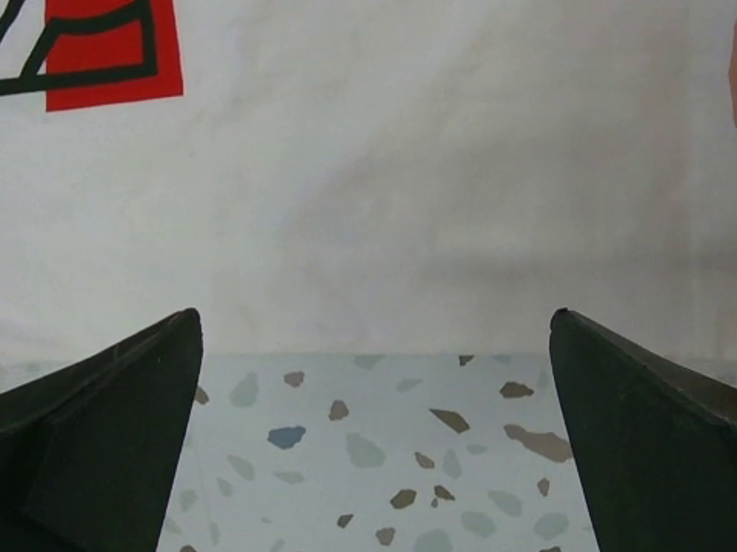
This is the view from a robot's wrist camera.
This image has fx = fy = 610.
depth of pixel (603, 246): 0.228 m.
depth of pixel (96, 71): 0.257 m.
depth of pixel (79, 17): 0.252 m.
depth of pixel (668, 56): 0.206 m.
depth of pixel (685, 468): 0.084 m.
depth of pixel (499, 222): 0.235 m.
